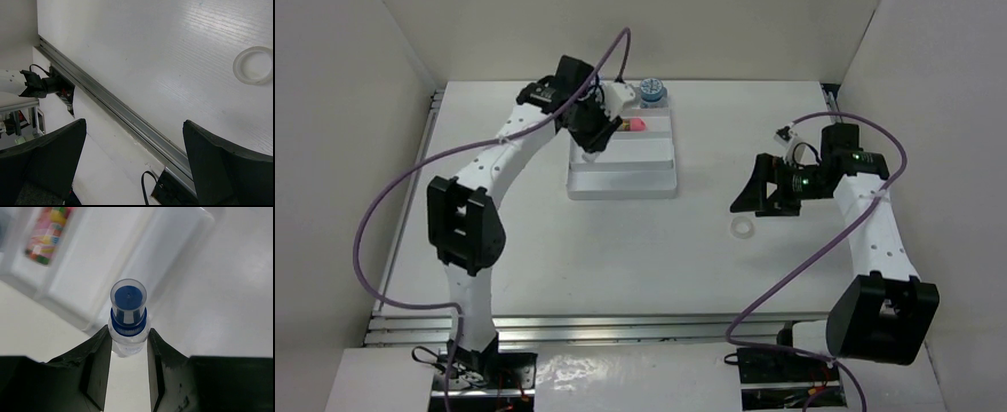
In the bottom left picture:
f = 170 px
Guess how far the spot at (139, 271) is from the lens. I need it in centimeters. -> 28.5 centimeters
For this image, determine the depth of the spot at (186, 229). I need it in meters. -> 0.262 meters
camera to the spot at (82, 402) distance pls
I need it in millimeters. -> 72 millimeters
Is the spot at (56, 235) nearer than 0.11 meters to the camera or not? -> no
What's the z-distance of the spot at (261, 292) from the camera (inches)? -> 10.8 inches
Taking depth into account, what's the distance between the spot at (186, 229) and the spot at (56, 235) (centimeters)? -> 20.6 centimeters
